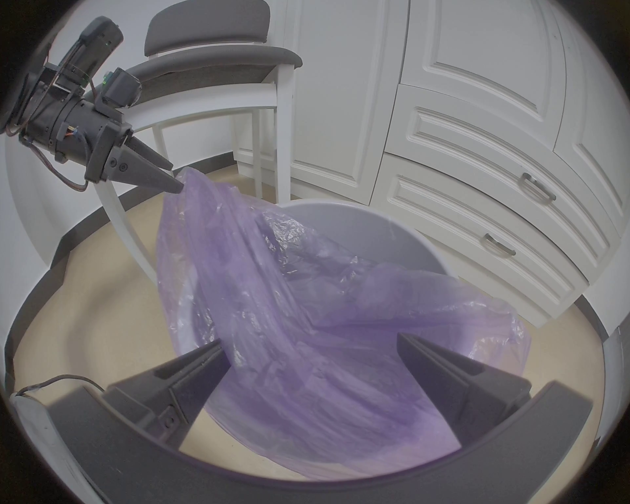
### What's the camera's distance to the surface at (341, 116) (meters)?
That's 0.411m.

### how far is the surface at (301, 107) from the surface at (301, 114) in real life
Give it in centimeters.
2.5cm

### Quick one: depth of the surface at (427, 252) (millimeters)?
I'd estimate 160mm.

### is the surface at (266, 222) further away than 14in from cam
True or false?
False

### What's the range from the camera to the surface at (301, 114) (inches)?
It's 18.7in away.

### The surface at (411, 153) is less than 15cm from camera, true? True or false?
False

